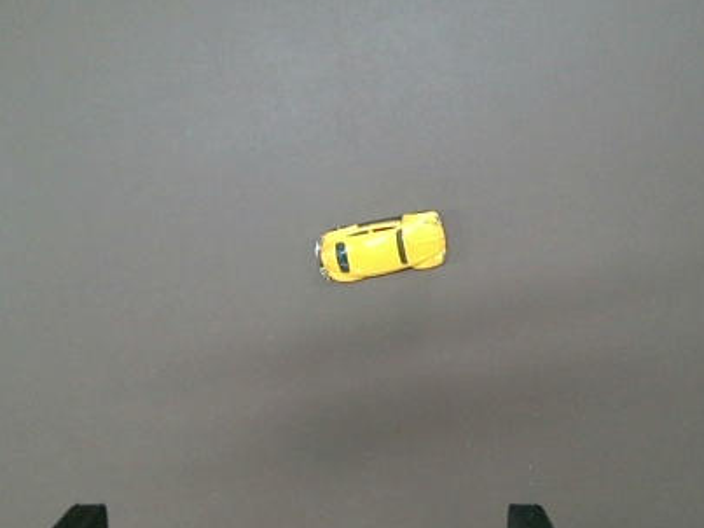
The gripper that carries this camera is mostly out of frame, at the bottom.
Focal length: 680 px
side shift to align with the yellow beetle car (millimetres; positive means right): +31
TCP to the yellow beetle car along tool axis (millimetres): 393
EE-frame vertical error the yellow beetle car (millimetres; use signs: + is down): -38
